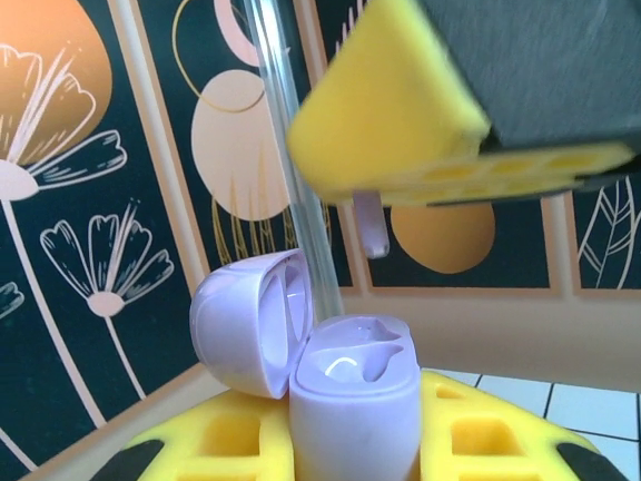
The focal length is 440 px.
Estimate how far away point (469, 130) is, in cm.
6.9
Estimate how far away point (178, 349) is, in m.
0.607
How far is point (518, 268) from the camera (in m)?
0.671
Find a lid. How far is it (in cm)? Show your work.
Position in the image: (250, 308)
Endpoints: (246, 259), (258, 396)
Size in the image = √((258 - 246)² + (396 - 259)²) = 138 px
Actual size ≈ 2.2 cm
Depth = focal length · actual size / size in the image = 440 · 2.2 / 138 = 7.0 cm
